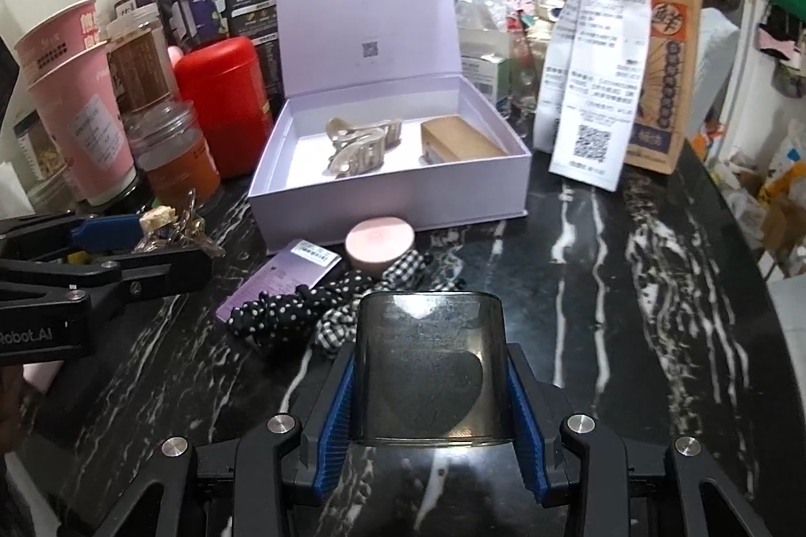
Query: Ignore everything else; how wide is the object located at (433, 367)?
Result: About 43 mm
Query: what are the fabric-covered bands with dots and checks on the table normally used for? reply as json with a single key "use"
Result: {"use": "tying up hair"}
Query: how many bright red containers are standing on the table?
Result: there is one bright red container.
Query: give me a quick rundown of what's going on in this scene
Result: a gripper with blue-lined jaws is holding a smoky, see-through object over a black marbled tabletop. behind it there's an open pale purple box with a few things inside, plus patterned fabric bands and a round pink item. the back of the table is cluttered with cups, jars, a red container and paper slips, and another robot arm reaches in from the left.
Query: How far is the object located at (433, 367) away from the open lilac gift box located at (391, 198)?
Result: About 195 mm
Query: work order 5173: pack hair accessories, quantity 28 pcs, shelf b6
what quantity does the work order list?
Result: the work order lists a quantity of 28 pcs.
